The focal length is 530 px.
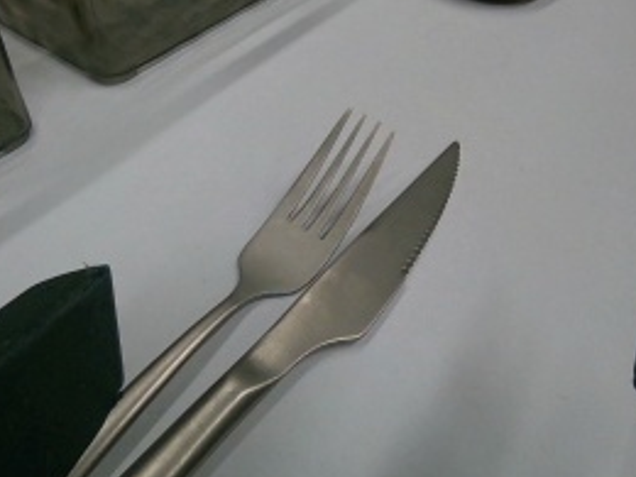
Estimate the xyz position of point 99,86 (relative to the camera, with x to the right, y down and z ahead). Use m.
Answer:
(-0.084, -0.058, 0.207)

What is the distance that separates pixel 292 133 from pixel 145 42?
0.219 ft

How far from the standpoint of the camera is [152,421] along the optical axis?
0.126 m

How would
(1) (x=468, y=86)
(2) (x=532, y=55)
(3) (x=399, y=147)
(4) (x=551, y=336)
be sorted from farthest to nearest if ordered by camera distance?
(2) (x=532, y=55), (1) (x=468, y=86), (3) (x=399, y=147), (4) (x=551, y=336)

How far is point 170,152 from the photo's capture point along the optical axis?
0.617 ft

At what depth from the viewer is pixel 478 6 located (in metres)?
0.280

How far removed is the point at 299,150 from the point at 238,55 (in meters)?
0.064

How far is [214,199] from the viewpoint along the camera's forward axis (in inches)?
6.92

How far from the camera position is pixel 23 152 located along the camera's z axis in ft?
0.594

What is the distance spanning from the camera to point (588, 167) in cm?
20.4

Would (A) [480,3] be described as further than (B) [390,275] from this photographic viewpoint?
Yes

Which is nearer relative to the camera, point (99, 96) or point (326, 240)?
point (326, 240)

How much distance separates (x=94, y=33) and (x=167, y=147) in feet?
0.157

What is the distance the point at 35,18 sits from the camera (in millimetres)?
203

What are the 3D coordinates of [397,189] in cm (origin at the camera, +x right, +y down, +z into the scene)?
(2.8, -1.7, 18.7)

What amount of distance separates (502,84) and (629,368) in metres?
0.138

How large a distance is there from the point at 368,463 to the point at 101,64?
6.57 inches

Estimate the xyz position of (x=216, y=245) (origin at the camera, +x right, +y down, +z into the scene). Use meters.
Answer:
(-0.031, 0.002, 0.164)

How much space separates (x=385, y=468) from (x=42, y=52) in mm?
203

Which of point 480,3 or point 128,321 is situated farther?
point 480,3

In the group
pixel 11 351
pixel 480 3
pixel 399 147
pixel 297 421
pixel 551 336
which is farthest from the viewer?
pixel 480 3

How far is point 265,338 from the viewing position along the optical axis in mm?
142

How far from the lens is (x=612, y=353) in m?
0.151
